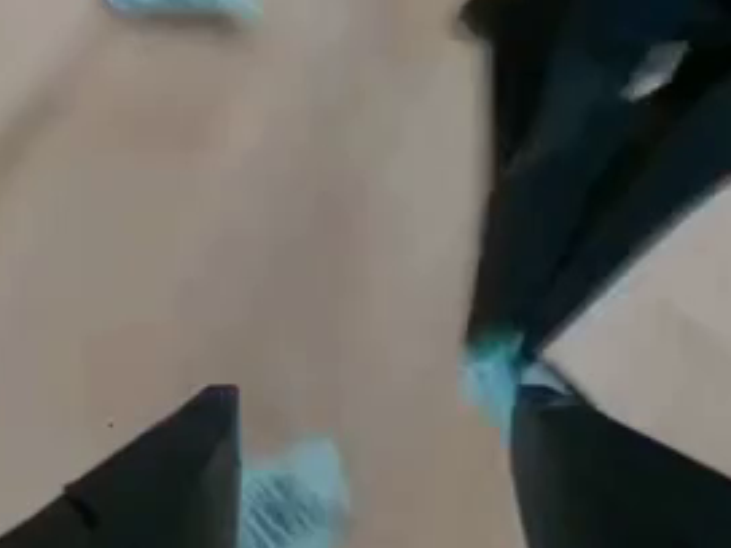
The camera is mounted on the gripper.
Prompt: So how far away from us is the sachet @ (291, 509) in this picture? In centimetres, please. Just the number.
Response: 23.7

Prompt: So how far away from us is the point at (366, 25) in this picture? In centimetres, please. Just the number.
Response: 35.4

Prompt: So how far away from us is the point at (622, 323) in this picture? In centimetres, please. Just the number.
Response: 33.2

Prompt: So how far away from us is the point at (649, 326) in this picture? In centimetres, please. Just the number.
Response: 33.7

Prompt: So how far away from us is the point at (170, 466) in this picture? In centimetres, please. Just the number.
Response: 7.9

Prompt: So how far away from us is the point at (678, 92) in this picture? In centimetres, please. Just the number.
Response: 16.4

